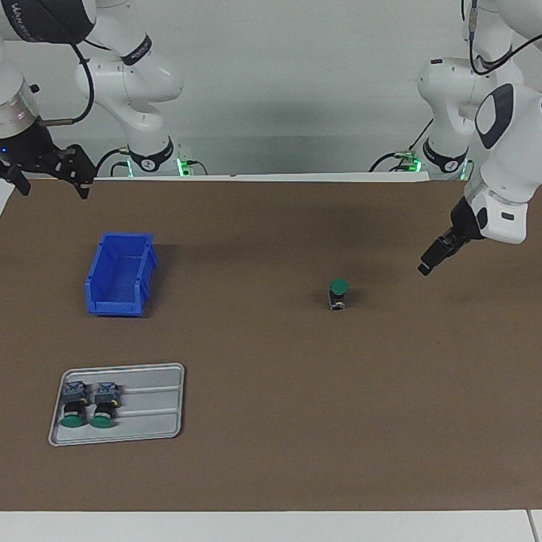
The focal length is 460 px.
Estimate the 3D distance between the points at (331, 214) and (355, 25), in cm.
76.3
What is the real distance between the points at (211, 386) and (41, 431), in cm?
31.5
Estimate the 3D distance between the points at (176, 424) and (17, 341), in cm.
39.2
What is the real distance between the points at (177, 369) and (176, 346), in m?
0.054
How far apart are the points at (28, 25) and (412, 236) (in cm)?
87.2
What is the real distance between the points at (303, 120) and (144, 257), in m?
1.062
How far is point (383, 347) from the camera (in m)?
0.965
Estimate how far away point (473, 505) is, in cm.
79.0
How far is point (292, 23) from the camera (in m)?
1.518
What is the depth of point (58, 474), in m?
0.809
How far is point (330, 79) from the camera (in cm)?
168.5
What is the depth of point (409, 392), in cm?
91.0
